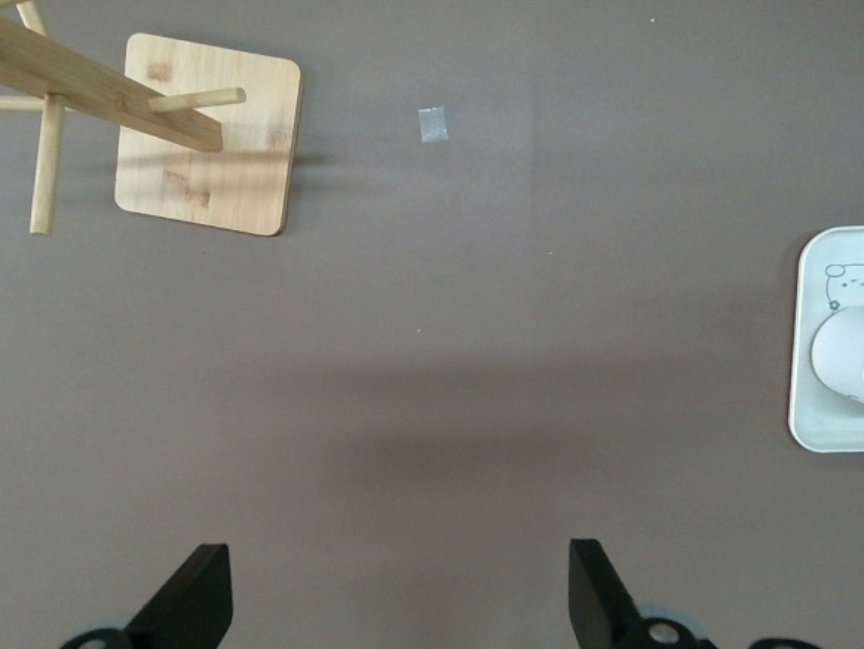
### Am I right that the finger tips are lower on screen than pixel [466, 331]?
Yes

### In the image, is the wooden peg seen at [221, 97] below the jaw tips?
No

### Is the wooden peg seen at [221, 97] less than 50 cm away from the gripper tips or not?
Yes

